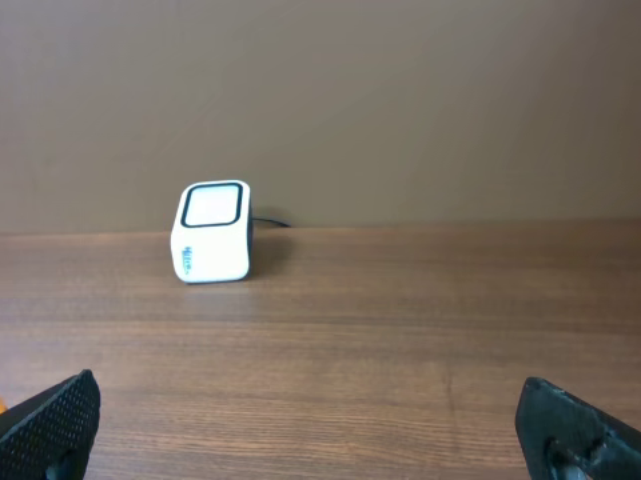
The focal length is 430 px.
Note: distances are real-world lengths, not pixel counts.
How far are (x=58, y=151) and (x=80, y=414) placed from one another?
658 mm

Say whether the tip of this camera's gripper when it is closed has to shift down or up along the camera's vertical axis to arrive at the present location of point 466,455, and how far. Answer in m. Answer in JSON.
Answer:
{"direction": "down", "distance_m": 0.108}

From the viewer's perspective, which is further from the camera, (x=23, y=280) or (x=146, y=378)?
(x=23, y=280)

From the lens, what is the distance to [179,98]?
22.70 inches

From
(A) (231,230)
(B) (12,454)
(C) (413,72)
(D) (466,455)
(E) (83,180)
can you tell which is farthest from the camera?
(E) (83,180)

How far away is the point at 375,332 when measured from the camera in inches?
16.23

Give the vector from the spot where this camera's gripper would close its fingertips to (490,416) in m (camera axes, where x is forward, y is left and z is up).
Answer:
(0.222, -0.126, -0.094)

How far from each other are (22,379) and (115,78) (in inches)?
15.51

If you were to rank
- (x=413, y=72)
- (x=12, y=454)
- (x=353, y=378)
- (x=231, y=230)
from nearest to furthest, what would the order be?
(x=12, y=454) < (x=353, y=378) < (x=231, y=230) < (x=413, y=72)

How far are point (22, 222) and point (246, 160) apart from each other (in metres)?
0.395

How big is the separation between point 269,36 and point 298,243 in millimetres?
267

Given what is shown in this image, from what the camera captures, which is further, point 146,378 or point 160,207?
point 160,207

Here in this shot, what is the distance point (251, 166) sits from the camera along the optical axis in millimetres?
613

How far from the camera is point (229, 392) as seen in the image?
0.351m

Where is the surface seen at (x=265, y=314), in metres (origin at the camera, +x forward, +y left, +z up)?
(0.450, 0.058, -0.077)

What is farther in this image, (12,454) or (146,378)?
(146,378)

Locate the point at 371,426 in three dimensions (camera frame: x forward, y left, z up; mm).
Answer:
(314, -37, -135)

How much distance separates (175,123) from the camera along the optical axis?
0.593 metres

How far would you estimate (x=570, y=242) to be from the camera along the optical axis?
554mm

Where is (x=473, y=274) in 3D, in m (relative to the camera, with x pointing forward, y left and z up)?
(0.497, -0.173, -0.039)

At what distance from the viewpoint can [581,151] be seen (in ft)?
1.868

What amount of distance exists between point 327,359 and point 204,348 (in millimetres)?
117

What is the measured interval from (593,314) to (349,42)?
40.3 cm

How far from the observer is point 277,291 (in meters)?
0.487

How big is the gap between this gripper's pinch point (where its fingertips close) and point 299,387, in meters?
0.271

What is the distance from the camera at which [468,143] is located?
1.889 ft

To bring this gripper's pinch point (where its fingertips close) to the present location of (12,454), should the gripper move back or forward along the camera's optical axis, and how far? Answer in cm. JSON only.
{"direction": "back", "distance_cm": 2.8}
